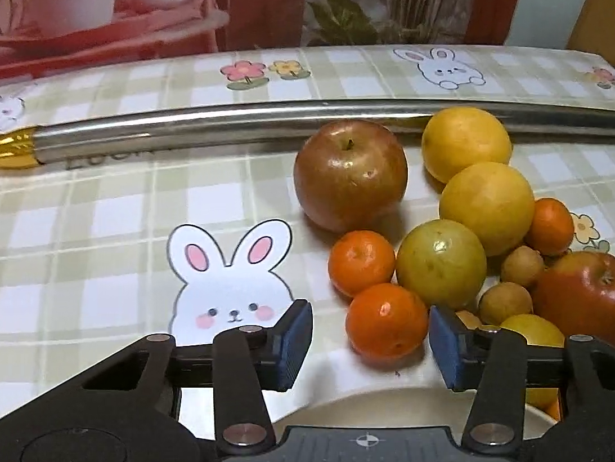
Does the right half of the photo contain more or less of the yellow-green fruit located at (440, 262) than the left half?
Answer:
More.
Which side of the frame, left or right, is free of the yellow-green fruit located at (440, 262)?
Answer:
Left.
